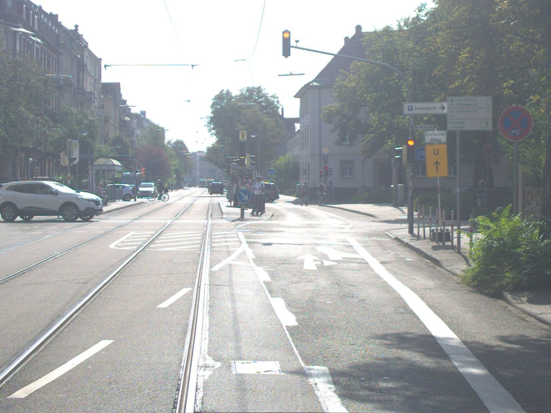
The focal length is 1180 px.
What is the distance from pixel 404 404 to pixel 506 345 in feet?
12.4

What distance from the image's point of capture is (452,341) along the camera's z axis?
39.2 feet

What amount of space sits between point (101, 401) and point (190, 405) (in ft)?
2.13

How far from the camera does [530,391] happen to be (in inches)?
365

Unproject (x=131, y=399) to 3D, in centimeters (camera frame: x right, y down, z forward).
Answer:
(-102, 135, 831)

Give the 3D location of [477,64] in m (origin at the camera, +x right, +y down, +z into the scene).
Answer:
(8.27, -5.77, 48.31)

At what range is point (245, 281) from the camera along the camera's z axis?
18532mm

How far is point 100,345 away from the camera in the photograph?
436 inches

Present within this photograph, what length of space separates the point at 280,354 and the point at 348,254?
16064 millimetres

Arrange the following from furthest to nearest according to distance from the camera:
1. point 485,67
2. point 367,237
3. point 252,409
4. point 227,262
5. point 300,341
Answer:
point 485,67 > point 367,237 > point 227,262 > point 300,341 > point 252,409

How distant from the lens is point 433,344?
1184 centimetres

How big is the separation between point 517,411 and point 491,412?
288 millimetres

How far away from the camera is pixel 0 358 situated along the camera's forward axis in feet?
33.8

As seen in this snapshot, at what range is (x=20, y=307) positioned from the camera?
14357mm

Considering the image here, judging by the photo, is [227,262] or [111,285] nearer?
[111,285]

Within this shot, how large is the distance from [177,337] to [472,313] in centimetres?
485

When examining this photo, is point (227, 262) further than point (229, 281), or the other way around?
point (227, 262)

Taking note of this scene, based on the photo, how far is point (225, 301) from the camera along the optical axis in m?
15.1

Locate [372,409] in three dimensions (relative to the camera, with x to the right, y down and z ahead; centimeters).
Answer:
(67, 139, 815)

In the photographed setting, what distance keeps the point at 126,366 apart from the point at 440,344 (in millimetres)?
3389

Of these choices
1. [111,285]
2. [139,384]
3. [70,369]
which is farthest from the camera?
[111,285]

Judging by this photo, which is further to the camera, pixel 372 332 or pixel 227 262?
pixel 227 262

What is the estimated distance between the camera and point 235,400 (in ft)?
27.0
